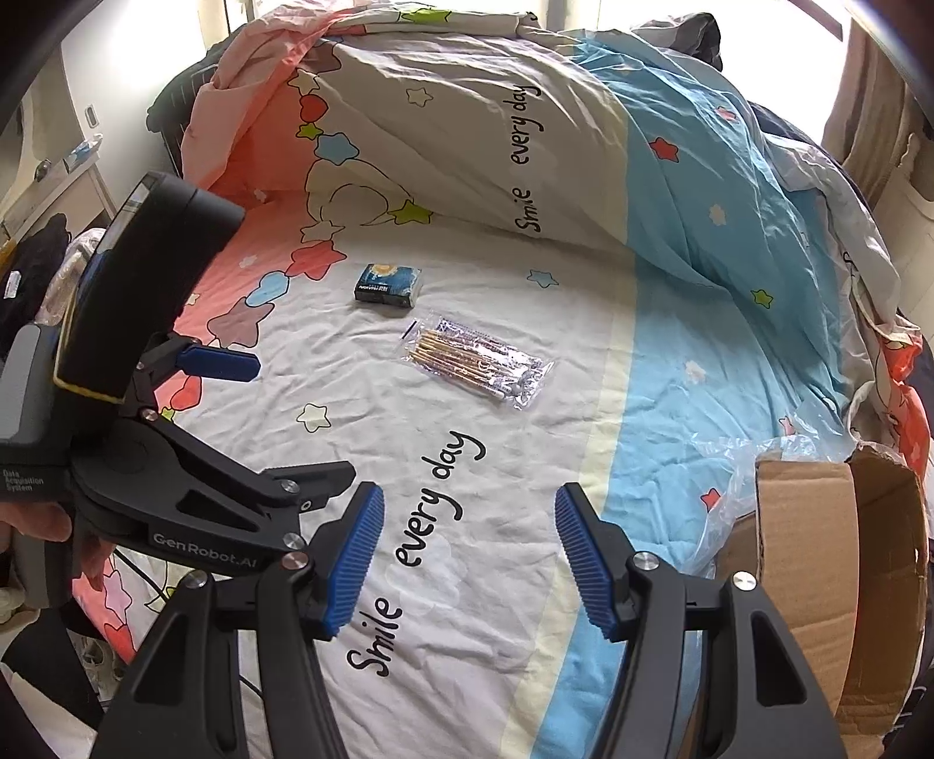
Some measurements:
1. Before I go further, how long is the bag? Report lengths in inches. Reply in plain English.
Probably 5.5 inches.
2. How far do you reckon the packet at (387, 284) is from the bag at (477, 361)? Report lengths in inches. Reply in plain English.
Roughly 5.0 inches.
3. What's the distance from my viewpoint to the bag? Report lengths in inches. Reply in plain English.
I'd say 12.6 inches.
